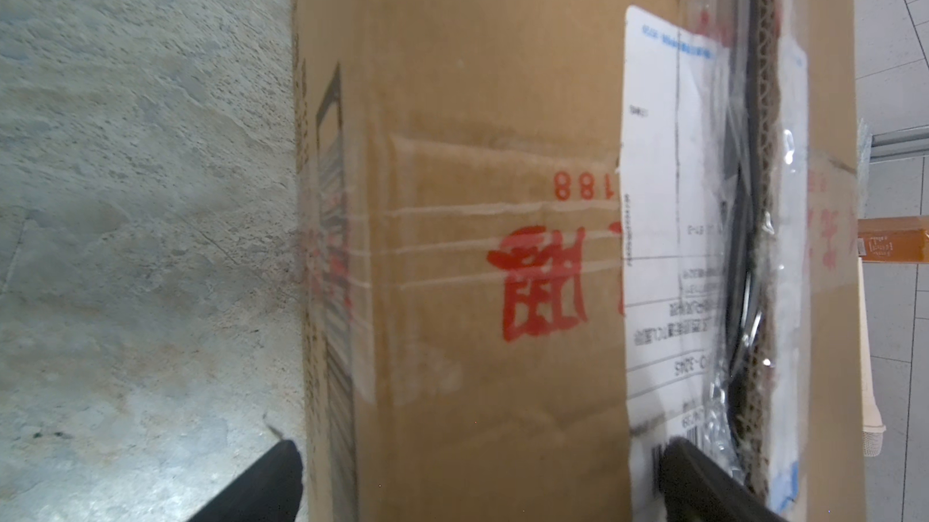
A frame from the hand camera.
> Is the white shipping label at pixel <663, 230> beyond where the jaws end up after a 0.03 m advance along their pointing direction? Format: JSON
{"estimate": false}
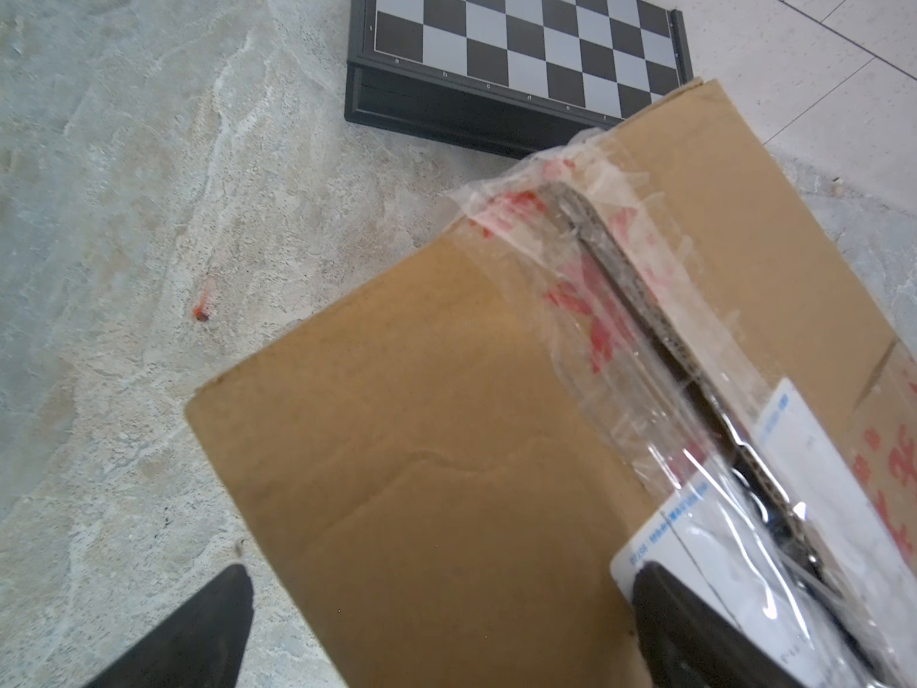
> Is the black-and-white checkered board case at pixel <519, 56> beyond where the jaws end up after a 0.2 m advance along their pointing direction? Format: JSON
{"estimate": true}
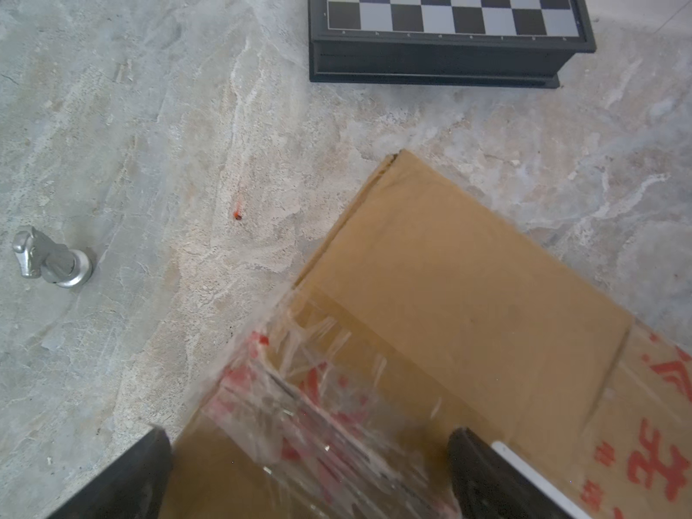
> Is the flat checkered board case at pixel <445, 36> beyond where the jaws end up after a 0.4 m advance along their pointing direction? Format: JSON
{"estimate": false}
